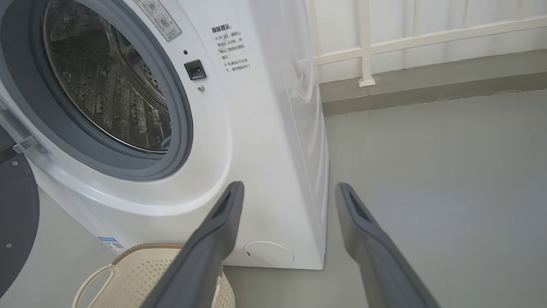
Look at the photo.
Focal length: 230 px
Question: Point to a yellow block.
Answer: No yellow block in view, so I can't say.

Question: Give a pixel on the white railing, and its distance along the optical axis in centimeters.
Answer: (365, 48), 91.9 cm

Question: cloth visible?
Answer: no

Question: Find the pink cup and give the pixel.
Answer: The camera can't see the pink cup from here.

